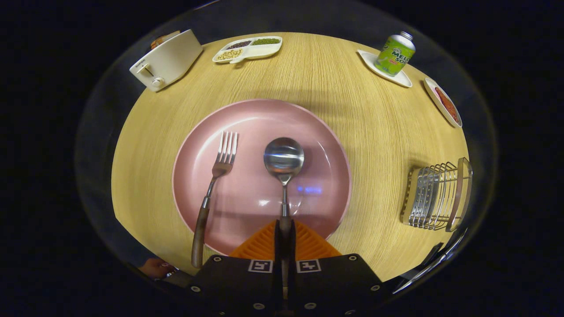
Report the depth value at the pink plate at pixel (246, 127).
6.9 in
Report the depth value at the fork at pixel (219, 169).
6.5 in
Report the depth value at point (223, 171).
6.6 in
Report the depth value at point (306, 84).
7.9 in
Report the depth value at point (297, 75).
8.2 in
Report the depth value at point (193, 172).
6.4 in
